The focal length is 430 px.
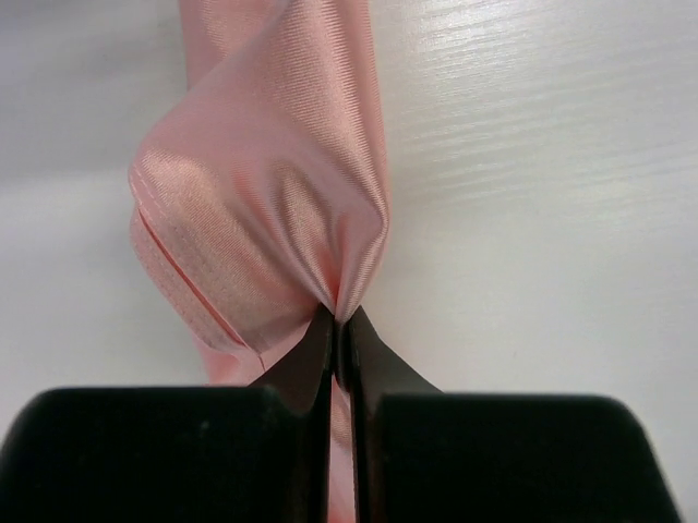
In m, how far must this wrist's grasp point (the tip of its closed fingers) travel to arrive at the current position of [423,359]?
0.051

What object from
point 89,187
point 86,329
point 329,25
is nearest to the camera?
point 329,25

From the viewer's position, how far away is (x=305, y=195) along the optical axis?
123 mm

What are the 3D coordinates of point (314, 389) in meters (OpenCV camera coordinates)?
(-0.006, 0.023, 0.078)

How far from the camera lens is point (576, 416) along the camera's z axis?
3.3 centimetres

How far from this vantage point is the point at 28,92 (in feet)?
0.452

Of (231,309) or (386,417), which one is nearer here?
(386,417)

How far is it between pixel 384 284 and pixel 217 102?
8.6cm

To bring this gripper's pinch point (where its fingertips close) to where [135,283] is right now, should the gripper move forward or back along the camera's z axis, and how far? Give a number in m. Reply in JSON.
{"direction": "forward", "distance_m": 0.020}

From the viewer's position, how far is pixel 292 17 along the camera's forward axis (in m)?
0.109

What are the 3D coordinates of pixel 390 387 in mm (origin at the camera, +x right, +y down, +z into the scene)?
(8, 23, 80)

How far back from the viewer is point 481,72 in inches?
5.12

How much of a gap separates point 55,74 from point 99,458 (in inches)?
5.86

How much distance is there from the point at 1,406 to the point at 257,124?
0.646 feet

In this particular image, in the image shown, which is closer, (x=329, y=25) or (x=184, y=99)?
(x=329, y=25)

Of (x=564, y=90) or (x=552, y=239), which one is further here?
(x=552, y=239)

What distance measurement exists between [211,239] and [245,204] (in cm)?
1.7

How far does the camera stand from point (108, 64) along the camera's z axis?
133mm

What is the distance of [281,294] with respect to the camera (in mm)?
136

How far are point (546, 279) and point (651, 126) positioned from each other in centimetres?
6.0

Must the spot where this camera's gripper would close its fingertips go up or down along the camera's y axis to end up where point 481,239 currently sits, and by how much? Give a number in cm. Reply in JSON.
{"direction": "up", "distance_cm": 2.7}

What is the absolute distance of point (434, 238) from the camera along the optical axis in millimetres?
155

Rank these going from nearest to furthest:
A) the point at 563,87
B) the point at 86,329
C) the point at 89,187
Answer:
the point at 563,87, the point at 89,187, the point at 86,329

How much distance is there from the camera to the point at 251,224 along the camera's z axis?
0.421ft

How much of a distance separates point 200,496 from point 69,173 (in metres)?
0.157

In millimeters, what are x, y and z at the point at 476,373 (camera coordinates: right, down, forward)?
(54, 47, 182)

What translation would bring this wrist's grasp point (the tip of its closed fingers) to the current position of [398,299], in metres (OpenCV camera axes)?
(0.022, -0.004, 0.018)
